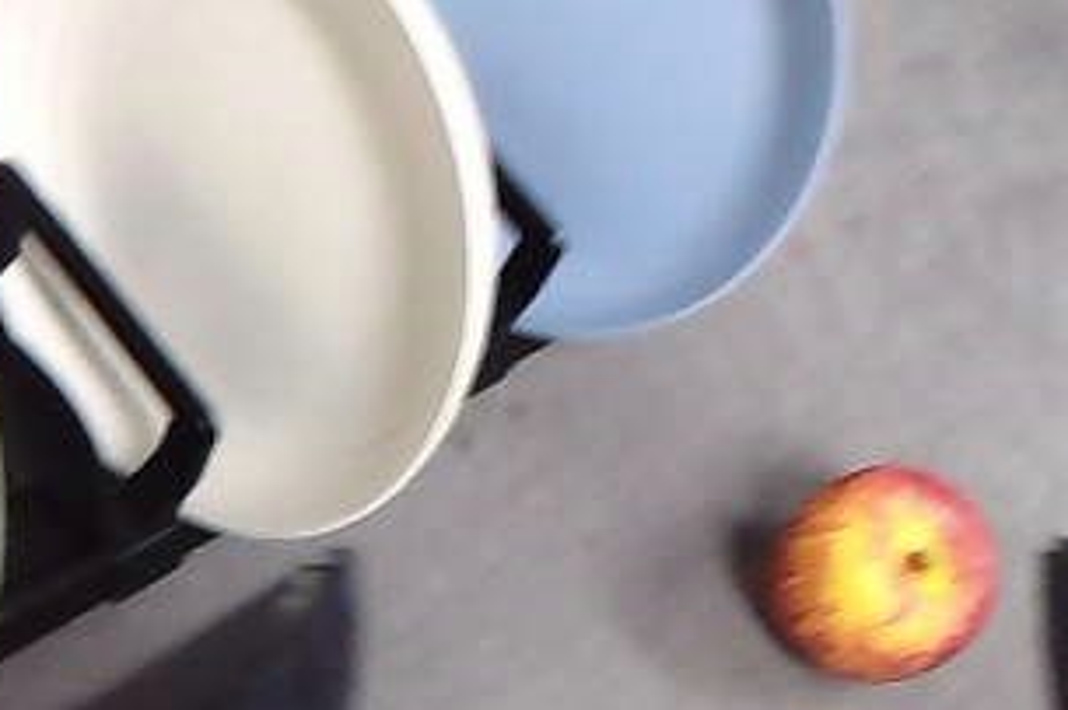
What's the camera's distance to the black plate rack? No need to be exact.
Roughly 0.47 m.

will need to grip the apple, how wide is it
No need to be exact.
Roughly 0.08 m.

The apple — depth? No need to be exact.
Roughly 0.52 m.

